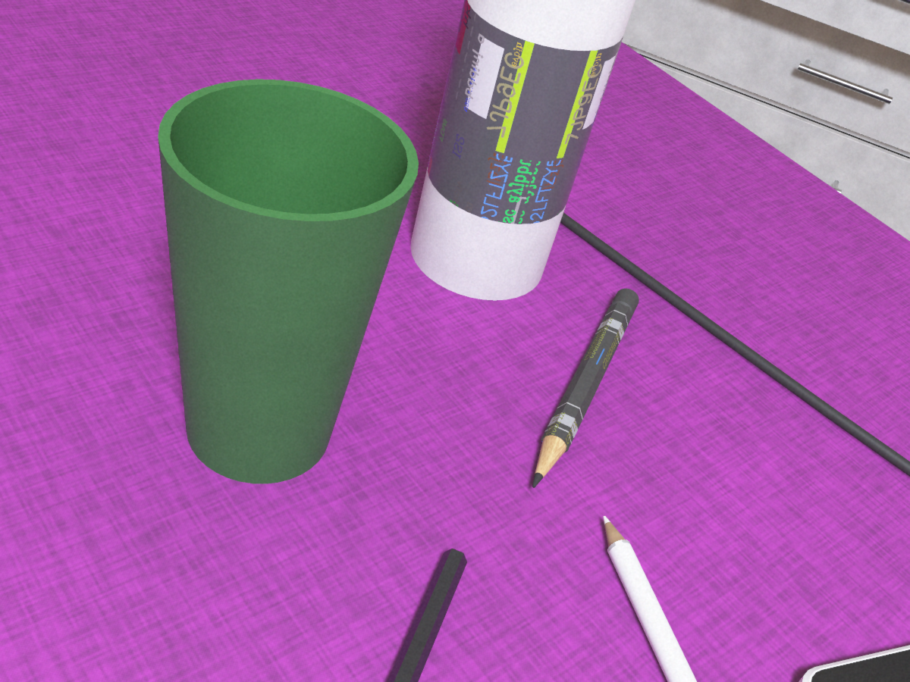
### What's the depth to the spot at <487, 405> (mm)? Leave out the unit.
376

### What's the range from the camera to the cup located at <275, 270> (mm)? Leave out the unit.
257

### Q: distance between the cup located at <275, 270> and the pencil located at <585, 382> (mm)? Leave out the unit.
161

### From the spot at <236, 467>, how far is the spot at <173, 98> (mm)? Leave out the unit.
241

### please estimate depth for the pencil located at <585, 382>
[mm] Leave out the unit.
382

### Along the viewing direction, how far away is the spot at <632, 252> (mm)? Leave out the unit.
472

